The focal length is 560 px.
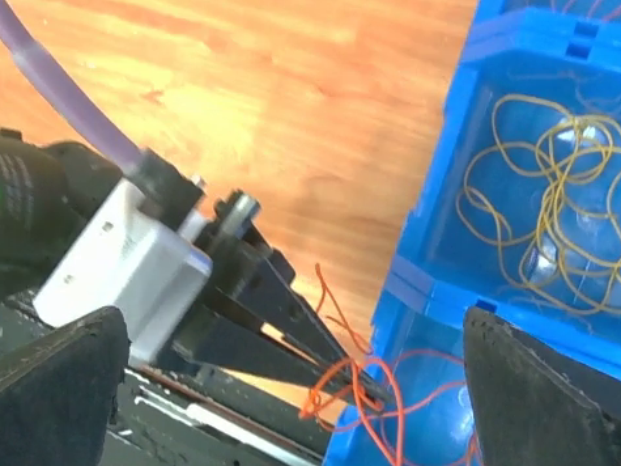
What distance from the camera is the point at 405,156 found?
431 millimetres

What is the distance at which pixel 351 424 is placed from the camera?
1.267 feet

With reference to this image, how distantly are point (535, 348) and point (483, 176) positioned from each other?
0.319 meters

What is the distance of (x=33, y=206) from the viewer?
8.71 inches

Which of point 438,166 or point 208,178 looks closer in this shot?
point 438,166

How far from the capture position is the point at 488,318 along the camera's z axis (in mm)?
129

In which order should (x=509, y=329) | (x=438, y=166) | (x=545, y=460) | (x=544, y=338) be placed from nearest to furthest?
(x=545, y=460) < (x=509, y=329) < (x=544, y=338) < (x=438, y=166)

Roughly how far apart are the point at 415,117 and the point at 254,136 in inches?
5.24

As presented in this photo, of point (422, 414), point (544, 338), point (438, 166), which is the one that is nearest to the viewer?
point (544, 338)

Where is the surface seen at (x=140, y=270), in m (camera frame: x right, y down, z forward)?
(-0.050, 0.011, 0.164)

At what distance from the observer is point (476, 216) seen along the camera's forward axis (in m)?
0.410

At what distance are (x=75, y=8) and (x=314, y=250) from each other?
1.062 ft

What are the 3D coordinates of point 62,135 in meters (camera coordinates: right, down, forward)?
(-0.235, -0.092, 0.534)

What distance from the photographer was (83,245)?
17.9cm

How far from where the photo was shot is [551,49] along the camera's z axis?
0.972 ft

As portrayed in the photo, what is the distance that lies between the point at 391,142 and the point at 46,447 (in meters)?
0.367

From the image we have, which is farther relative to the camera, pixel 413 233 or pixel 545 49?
pixel 413 233

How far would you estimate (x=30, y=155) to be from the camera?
0.231m

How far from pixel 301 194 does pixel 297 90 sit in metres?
0.084

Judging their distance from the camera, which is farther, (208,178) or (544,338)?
(208,178)

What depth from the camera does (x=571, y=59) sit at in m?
0.295

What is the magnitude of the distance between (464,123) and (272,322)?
0.674ft

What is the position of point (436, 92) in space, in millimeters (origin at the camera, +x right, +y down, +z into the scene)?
(94, -105, 424)
